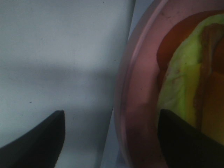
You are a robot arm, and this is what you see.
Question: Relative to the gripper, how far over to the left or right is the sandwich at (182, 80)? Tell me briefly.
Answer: Roughly 51 mm to the right.

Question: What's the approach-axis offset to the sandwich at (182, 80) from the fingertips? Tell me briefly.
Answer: Close to 16 mm.

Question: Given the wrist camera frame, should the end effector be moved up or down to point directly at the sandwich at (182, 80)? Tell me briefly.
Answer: Looks like up.

